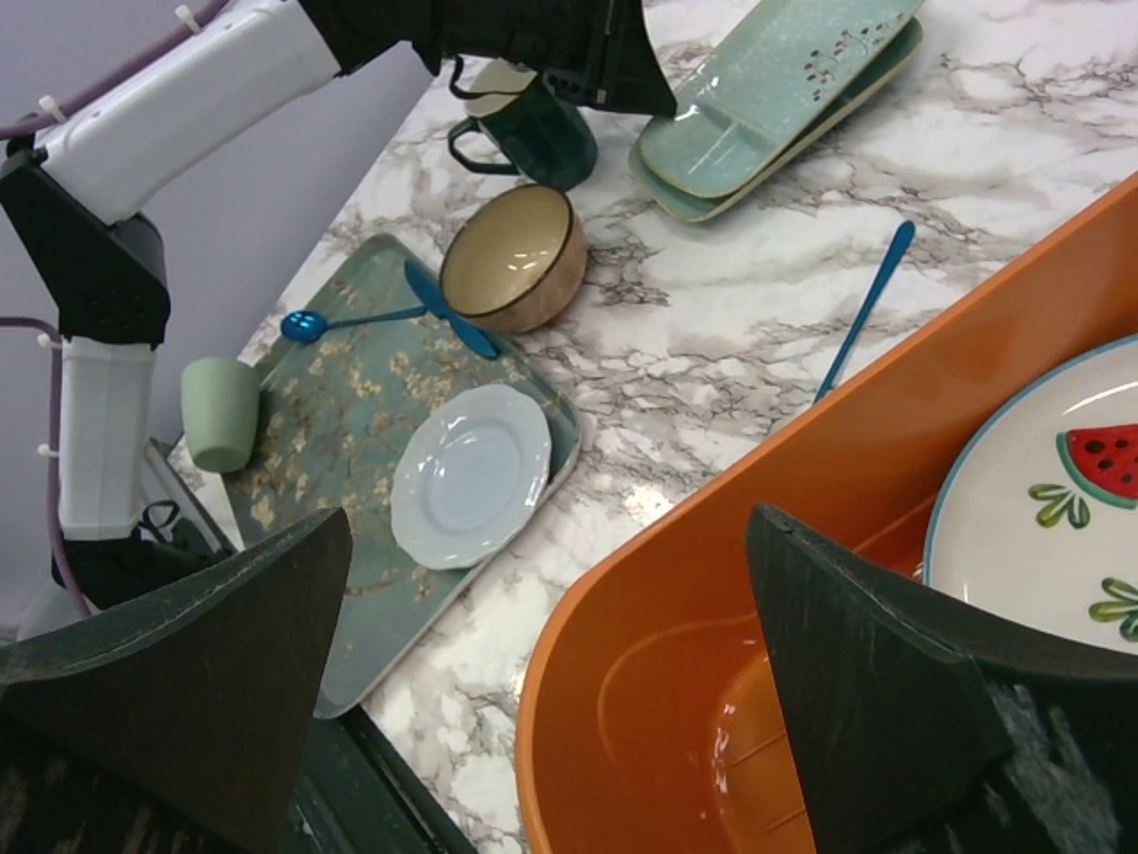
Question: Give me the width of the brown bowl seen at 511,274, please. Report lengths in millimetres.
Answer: Just about 121 millimetres.

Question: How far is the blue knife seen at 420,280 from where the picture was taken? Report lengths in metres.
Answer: Roughly 0.707 metres.

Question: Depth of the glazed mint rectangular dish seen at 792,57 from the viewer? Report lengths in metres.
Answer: 0.538 metres, roughly.

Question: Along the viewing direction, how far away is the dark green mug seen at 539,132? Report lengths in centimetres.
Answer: Roughly 59.2 centimetres from the viewpoint.

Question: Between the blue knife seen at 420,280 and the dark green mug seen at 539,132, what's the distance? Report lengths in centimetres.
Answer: Close to 19.9 centimetres.

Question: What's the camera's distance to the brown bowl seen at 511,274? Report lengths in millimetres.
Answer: 614 millimetres from the camera.

